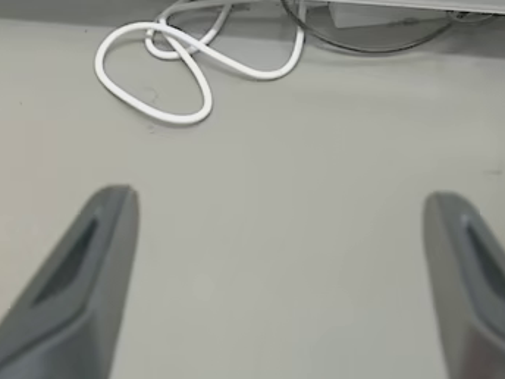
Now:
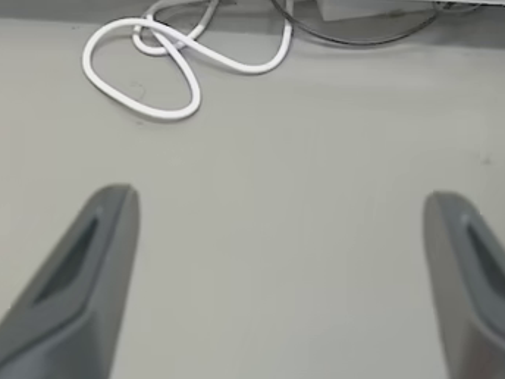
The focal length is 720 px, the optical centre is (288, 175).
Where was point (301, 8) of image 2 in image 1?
[314, 14]
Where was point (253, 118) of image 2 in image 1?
[264, 124]
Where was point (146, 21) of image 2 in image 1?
[158, 25]
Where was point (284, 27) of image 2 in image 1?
[296, 33]
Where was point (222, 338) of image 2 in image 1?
[230, 344]
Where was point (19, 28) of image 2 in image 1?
[32, 30]
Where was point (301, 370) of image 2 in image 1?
[309, 378]
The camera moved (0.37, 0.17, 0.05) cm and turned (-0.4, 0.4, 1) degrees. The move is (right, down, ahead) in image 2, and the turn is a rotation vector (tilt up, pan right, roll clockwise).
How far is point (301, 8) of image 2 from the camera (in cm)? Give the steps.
Match in image 1: (314, 14)
Lens distortion: small
Without the rotation = (314, 14) rotated by (0.4, -0.4, -1) degrees = (306, 8)
Shift in x = 306 - 301 = 5 px, too small to triangulate
Depth by eye: about 72.1 cm
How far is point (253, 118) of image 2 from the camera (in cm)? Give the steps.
Match in image 1: (264, 124)
Lens distortion: small
Without the rotation = (264, 124) rotated by (0.4, -0.4, -1) degrees = (258, 119)
Shift in x = 258 - 253 = 5 px, too small to triangulate
Depth by eye: about 61.5 cm
